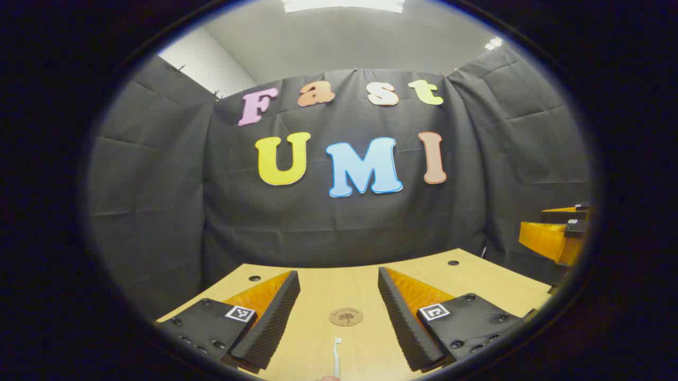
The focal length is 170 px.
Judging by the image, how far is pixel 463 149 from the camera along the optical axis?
0.843m

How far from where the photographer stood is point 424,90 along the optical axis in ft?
2.876

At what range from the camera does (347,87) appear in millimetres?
982

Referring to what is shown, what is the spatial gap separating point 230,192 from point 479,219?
5.425 ft

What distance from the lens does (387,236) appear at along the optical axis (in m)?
0.882

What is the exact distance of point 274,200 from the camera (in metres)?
0.937

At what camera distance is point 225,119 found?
3.341ft

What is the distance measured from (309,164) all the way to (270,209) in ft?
1.213

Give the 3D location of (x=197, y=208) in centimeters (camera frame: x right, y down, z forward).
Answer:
(-99.2, 11.0, 88.1)

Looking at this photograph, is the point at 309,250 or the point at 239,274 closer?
the point at 239,274

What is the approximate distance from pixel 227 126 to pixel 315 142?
2.514 ft

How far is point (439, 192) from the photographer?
0.871 meters

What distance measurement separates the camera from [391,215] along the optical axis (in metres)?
0.883

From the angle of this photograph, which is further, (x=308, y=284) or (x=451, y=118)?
(x=451, y=118)

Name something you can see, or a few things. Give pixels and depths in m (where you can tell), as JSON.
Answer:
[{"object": "round brown coaster", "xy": [346, 316], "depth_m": 0.396}, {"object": "wooden desktop", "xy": [339, 285], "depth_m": 0.615}, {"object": "white toothbrush", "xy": [336, 356]}]

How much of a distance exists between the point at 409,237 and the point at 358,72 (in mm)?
1387

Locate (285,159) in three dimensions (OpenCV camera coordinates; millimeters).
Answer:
(-321, -239, 967)

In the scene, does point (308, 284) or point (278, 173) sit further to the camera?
point (278, 173)
